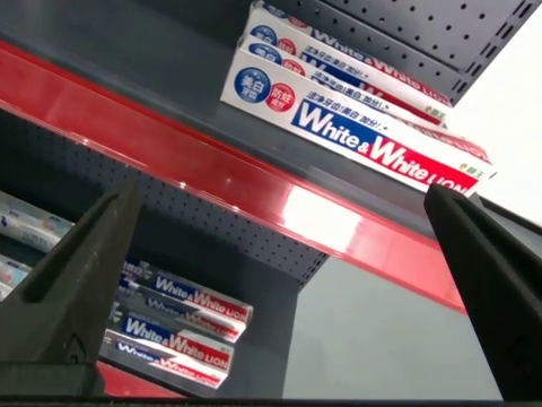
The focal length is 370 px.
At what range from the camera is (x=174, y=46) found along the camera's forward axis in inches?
12.62

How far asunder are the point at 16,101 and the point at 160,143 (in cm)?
9.9

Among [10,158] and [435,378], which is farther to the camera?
[435,378]

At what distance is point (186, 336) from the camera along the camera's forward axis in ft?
1.722

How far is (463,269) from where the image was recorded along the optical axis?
0.106m

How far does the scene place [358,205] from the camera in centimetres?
26.1

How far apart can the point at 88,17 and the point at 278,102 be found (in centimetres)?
17.5

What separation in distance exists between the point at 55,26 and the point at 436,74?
429 mm

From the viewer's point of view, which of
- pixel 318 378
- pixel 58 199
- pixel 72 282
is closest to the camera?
pixel 72 282

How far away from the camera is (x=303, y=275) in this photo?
2.437ft

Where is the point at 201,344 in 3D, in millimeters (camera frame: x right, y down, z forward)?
(-100, 202, 524)

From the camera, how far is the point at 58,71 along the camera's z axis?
0.773ft

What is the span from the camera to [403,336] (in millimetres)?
1514

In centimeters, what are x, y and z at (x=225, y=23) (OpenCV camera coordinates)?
(-5.2, -20.3, 41.0)

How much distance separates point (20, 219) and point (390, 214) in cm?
53.3

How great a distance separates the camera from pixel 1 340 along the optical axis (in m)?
0.065

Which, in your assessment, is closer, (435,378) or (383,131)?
(383,131)

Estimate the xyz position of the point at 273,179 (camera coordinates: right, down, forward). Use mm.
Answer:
(2, -17, 254)

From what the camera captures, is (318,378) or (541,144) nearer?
(318,378)

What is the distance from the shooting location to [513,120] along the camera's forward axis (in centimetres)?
207.4

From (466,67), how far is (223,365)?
511 millimetres

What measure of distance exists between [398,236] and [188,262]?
0.471 m

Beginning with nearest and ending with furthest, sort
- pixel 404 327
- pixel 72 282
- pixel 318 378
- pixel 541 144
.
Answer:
pixel 72 282
pixel 318 378
pixel 404 327
pixel 541 144
